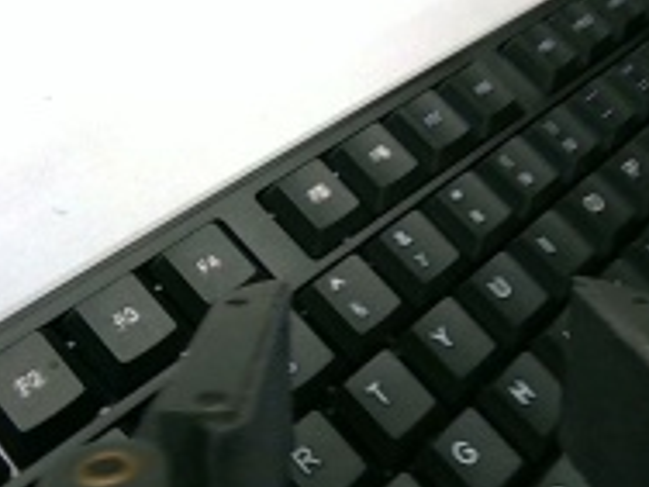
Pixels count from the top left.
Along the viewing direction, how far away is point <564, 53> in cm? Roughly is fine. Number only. 20
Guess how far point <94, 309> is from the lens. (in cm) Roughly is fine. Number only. 13
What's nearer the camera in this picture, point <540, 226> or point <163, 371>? point <163, 371>
